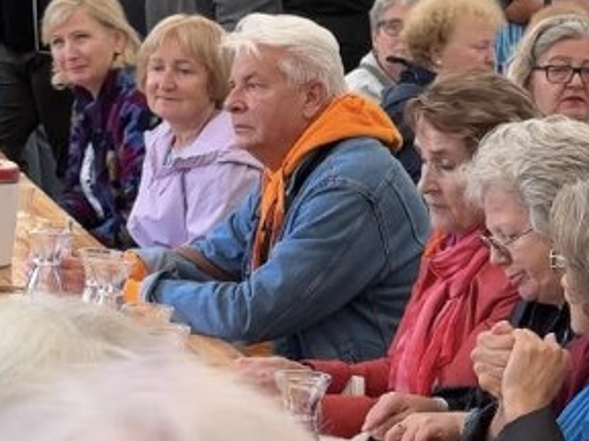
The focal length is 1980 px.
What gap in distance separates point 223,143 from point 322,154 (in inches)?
40.1

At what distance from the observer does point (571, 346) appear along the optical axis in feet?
11.0

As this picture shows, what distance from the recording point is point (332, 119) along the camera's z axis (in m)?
4.57

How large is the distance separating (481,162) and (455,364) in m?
0.45

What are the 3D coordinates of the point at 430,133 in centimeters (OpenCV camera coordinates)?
(28, -18, 413)

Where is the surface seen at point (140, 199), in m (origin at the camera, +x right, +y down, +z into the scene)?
(-0.45, -0.06, 5.83)

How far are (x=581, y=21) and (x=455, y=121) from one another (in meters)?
1.76

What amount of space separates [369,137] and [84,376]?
11.2ft

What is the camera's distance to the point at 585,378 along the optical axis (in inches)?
129

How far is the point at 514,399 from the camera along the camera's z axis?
3.01 m

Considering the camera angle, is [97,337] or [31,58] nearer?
[97,337]

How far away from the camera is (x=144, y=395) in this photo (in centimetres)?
112

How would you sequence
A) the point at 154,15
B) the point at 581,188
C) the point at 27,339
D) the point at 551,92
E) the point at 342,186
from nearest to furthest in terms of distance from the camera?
the point at 27,339
the point at 581,188
the point at 342,186
the point at 551,92
the point at 154,15

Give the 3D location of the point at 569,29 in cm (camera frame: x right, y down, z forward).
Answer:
(79, -55, 566)

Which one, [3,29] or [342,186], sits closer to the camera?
[342,186]

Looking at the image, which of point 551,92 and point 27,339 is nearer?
point 27,339

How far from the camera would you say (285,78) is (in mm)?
4670

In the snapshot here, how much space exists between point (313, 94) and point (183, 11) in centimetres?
342

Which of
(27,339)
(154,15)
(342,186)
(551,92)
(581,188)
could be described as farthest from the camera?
(154,15)

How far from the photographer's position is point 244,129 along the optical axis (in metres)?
4.75

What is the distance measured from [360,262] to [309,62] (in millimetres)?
516

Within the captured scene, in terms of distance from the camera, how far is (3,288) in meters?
4.92

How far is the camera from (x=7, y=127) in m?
8.20
